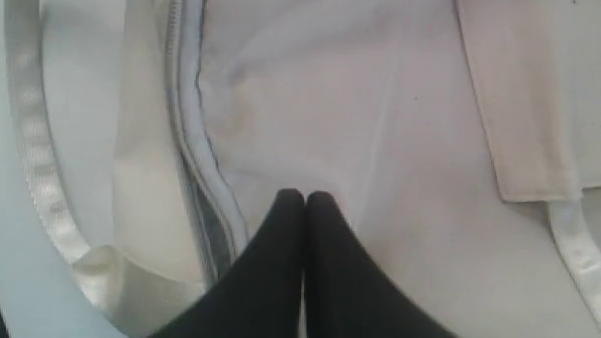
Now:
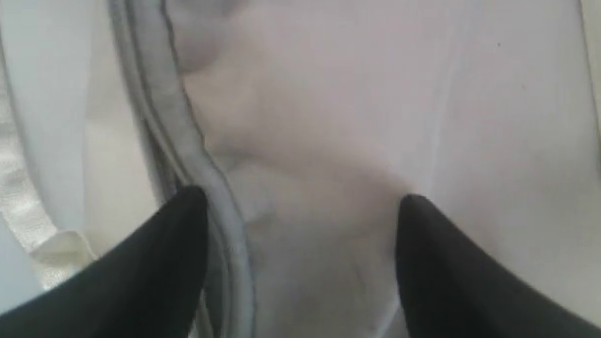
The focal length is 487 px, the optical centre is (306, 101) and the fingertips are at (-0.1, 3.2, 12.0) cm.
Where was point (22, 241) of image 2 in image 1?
[64, 255]
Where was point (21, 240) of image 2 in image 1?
[64, 255]
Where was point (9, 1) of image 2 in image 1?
[53, 67]
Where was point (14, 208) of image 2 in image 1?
[57, 231]
